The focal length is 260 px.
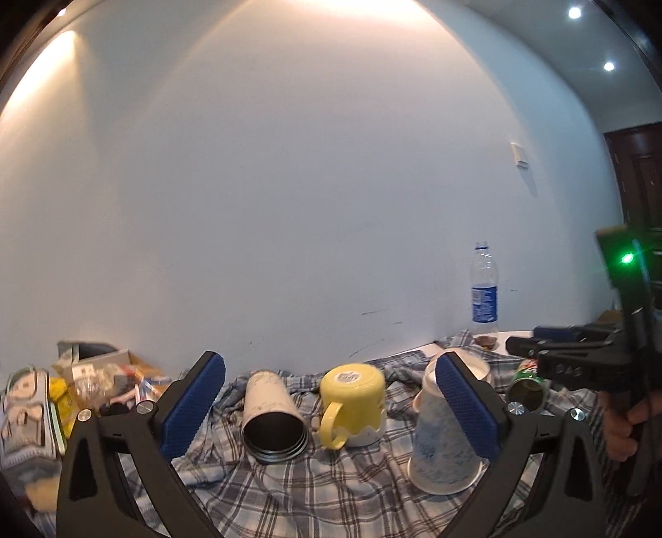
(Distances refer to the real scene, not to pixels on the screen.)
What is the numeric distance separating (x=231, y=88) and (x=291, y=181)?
289 millimetres

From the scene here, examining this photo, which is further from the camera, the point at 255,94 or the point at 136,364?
the point at 255,94

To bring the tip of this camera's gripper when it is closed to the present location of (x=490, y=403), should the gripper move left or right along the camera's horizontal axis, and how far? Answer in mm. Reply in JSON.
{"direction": "right", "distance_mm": 57}

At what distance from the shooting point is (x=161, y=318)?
431 mm

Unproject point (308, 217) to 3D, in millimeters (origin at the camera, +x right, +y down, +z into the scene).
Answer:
(-45, -123, 498)

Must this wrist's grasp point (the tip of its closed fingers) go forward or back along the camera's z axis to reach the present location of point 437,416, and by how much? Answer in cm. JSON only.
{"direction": "forward", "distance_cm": 3.4}

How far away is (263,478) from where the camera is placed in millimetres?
205

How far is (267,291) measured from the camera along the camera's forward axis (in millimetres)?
487

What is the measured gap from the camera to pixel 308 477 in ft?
0.74

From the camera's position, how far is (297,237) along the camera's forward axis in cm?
49.5

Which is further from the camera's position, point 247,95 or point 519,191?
point 519,191

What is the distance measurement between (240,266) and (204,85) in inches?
17.83

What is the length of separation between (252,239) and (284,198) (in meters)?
0.10

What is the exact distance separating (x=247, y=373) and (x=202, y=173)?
42.0cm

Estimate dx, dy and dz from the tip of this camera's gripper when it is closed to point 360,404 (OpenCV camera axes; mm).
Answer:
(36, 113, 141)

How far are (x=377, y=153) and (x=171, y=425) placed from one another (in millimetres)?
595

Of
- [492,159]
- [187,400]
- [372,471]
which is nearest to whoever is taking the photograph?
[187,400]

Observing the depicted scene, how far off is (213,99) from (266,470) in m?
0.69

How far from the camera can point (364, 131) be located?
1.691 feet

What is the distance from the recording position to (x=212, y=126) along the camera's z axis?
1.414 feet

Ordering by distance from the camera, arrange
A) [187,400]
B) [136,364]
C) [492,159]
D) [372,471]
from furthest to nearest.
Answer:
[492,159], [136,364], [372,471], [187,400]

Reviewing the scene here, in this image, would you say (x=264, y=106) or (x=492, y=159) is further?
(x=492, y=159)

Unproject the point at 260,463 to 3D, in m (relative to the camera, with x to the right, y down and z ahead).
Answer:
(-0.088, 0.232, 0.250)

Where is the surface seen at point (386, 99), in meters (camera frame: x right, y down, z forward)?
(0.145, -0.465, 0.525)

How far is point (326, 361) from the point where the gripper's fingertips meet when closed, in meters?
0.42

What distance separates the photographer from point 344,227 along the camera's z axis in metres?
0.52

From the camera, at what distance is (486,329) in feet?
1.56
